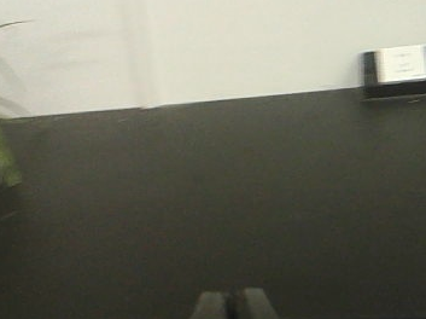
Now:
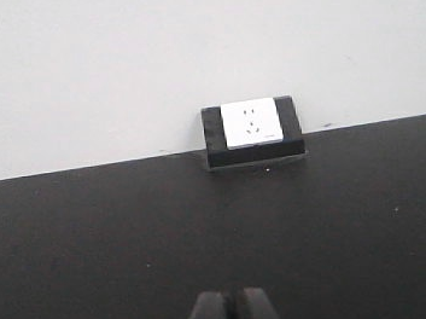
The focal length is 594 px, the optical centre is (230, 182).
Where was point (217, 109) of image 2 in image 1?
[374, 53]
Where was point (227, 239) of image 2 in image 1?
[382, 144]
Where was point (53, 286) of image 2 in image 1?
[253, 164]
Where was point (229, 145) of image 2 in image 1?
[382, 81]
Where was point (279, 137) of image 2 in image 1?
out of view
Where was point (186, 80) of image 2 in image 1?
[352, 27]
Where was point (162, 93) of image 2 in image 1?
[330, 37]
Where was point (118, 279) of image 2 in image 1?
[300, 162]
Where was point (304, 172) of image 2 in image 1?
out of view
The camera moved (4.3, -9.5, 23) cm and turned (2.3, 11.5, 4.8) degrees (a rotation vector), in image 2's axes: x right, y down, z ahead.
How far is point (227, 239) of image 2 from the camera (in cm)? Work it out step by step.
Same point in image 1: (382, 144)
Lens distortion: small
With the camera's turn undone = (382, 144) rotated by (-2.3, -11.5, -4.8) degrees = (257, 161)
Shift in y = 161 - 239 = -78 px
Pixels from centre = 161 - 182 = -21 px
Depth = (focal length * move down - pixels from centre * move ahead) / shift = (594 * (-9.5) - (-21) * 23) / (-78) = (-5643 - (-483)) / (-78) = -5160 / (-78) = 66.2 cm
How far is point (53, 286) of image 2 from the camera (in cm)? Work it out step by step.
Same point in image 1: (253, 164)
Lens distortion: small
With the camera's turn undone = (253, 164) rotated by (-2.3, -11.5, -4.8) degrees = (132, 191)
Shift in y = 191 - 286 = -95 px
Pixels from centre = 191 - 182 = 9 px
Depth = (focal length * move down - pixels from centre * move ahead) / shift = (594 * (-9.5) - 9 * 23) / (-95) = (-5643 - 207) / (-95) = -5850 / (-95) = 61.6 cm
